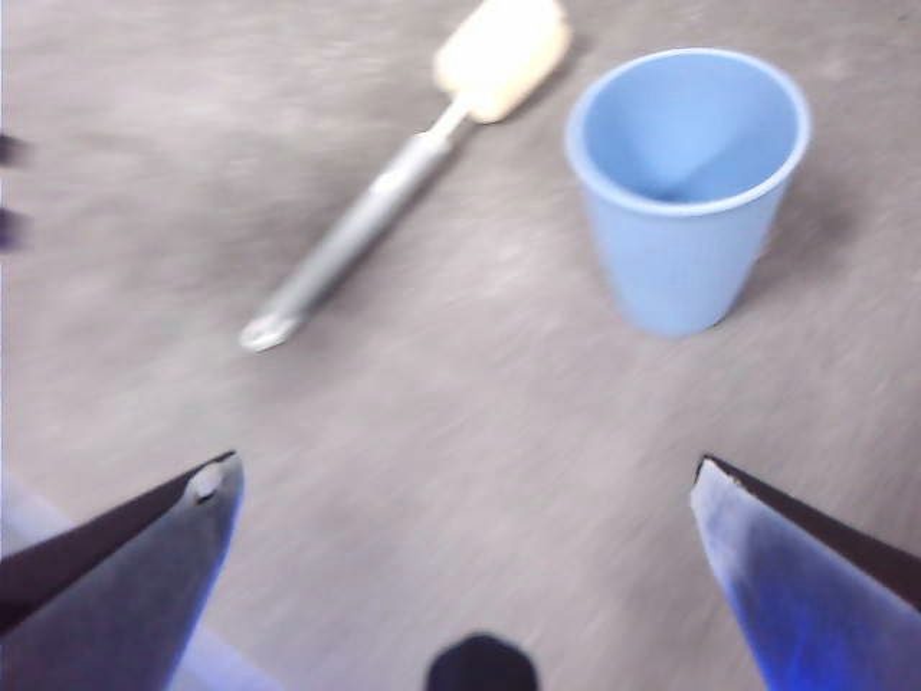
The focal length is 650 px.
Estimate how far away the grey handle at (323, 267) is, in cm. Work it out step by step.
True span ≈ 16.7 cm
Edges: (251, 349), (439, 137)
Span in pixels = √((439 − 251)² + (349 − 137)²) = 283 px
Distance from the camera = focal length × true span / span in pixels = 650 × 16.7 / 283 = 38.4 cm
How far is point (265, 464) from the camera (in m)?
0.330
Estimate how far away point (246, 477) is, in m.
0.329
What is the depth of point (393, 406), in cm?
33.0
